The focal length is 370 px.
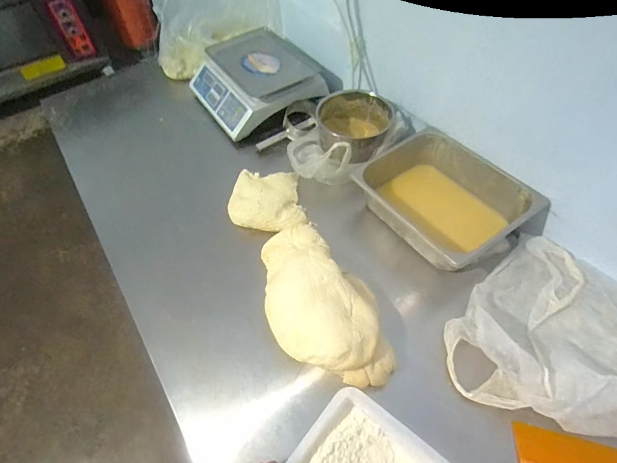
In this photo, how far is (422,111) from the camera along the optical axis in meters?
0.957

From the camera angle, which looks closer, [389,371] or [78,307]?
[389,371]

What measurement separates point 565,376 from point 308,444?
1.368 feet

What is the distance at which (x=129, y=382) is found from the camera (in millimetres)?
1460

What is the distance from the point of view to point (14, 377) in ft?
4.810

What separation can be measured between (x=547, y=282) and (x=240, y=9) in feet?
4.322

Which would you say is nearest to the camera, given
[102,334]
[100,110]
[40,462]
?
[100,110]

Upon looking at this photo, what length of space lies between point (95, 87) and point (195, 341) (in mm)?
1018

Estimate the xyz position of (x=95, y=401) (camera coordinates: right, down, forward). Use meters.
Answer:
(-0.845, 0.671, 1.430)

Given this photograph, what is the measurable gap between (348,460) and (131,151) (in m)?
0.965

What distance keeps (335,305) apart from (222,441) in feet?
1.046

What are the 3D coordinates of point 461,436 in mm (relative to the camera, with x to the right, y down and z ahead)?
(255, 344, 634)

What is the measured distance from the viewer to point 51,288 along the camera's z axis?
169.3cm

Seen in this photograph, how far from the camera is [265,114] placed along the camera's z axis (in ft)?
3.458

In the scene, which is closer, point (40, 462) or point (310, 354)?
point (310, 354)

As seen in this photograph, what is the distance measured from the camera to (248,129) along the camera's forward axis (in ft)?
3.474

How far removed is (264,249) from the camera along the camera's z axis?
837 mm

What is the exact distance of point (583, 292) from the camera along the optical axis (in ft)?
2.414

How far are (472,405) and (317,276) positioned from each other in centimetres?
34.7

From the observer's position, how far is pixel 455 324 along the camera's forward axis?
0.717 metres

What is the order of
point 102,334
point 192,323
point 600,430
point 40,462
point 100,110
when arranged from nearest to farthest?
point 600,430
point 192,323
point 100,110
point 40,462
point 102,334

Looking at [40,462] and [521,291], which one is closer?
[521,291]

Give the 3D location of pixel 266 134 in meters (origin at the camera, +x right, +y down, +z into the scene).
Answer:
(-0.122, -0.283, 1.075)
